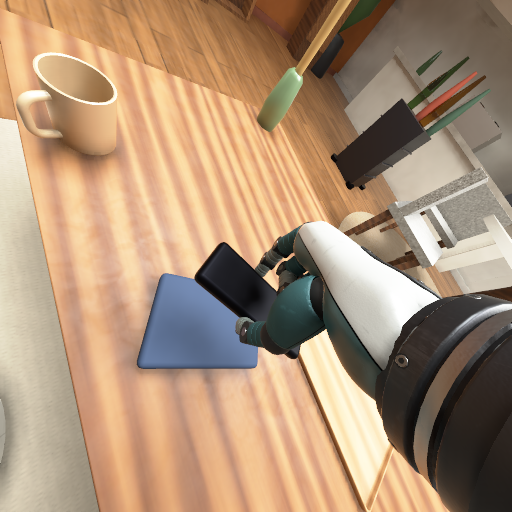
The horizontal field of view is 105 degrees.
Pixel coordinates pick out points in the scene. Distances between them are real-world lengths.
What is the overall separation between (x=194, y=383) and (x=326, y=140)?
9.140 ft

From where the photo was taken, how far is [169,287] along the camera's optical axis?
0.290m

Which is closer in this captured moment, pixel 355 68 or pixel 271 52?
pixel 271 52

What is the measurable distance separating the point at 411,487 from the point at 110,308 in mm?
728

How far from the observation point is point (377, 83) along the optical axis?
118.87 inches

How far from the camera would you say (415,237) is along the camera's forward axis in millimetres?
1169

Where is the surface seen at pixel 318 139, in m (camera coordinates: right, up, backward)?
(0.720, 1.341, -2.227)

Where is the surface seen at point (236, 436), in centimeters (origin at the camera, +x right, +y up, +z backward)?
(-2.9, -26.9, -28.8)

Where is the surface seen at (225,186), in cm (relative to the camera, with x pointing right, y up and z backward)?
(-7.4, 16.9, -47.0)

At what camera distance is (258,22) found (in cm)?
264.2

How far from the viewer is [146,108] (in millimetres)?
427

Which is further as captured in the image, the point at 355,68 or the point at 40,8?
the point at 355,68

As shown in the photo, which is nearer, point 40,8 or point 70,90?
point 70,90

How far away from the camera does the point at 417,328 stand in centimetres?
5.6

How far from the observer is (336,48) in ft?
9.768

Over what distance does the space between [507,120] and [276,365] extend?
4.521 meters

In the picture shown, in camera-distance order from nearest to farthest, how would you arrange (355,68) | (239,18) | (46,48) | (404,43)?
(46,48), (239,18), (404,43), (355,68)

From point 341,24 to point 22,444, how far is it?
4681 millimetres

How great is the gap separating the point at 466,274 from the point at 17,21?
4865 mm

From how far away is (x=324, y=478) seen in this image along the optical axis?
336mm

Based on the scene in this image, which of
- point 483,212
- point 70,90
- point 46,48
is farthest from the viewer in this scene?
point 483,212

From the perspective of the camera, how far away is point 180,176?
1.341 ft

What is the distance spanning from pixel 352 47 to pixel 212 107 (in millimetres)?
5035
